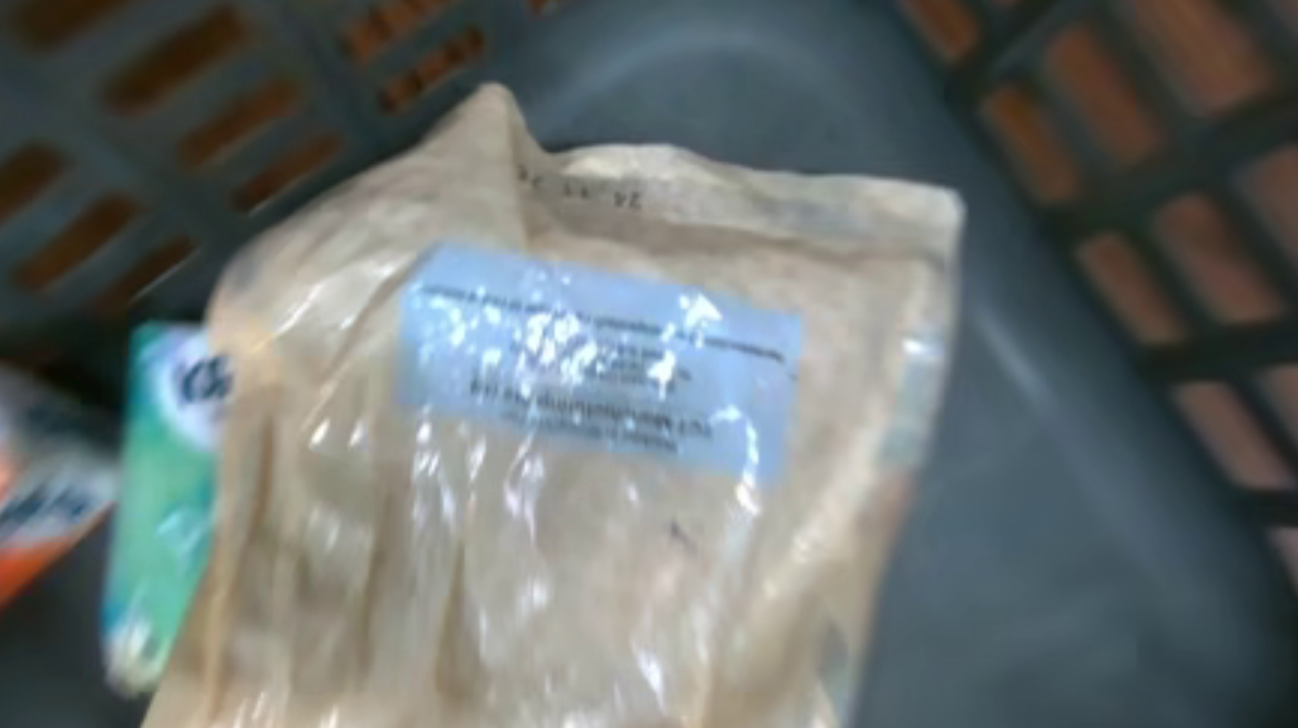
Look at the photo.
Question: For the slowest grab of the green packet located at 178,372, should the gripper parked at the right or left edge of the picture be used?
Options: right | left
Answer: right

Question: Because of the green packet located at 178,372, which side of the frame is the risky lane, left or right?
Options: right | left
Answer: left

